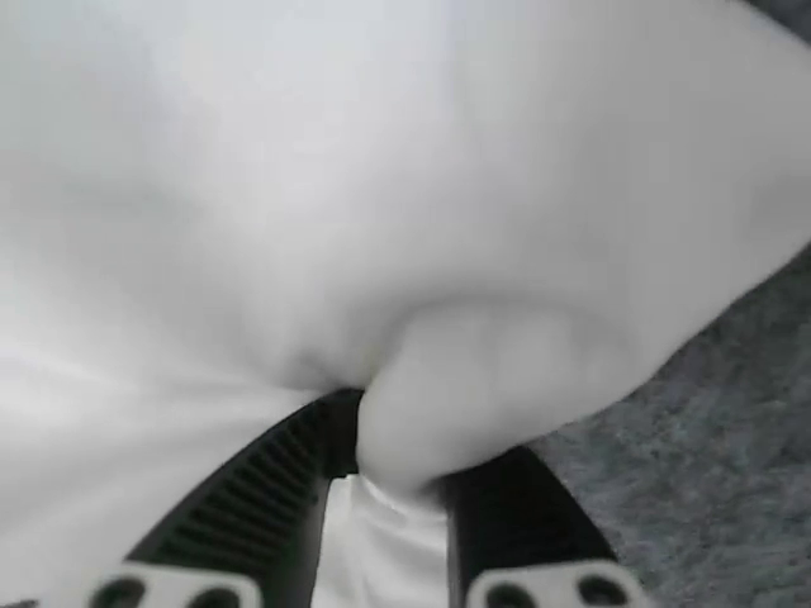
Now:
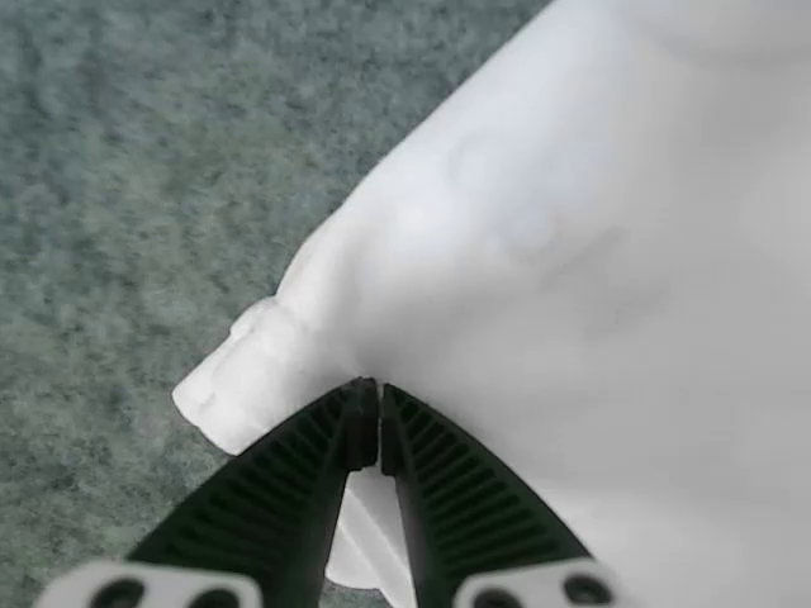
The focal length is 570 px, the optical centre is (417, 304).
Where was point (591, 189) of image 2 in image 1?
out of view
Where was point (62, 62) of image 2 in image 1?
out of view
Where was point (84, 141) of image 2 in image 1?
out of view
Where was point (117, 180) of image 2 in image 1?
out of view
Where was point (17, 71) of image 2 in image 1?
out of view
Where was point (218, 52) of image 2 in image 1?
out of view
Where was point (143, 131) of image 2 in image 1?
out of view
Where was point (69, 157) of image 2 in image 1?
out of view
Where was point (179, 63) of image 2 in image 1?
out of view
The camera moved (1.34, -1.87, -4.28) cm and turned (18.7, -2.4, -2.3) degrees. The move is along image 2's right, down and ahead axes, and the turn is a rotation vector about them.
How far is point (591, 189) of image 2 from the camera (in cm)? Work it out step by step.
Same point in image 1: out of view, so can't triangulate
Estimated depth ~ 12.6 cm
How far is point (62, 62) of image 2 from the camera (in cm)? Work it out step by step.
Same point in image 1: out of view, so can't triangulate
Estimated depth ~ 11.7 cm
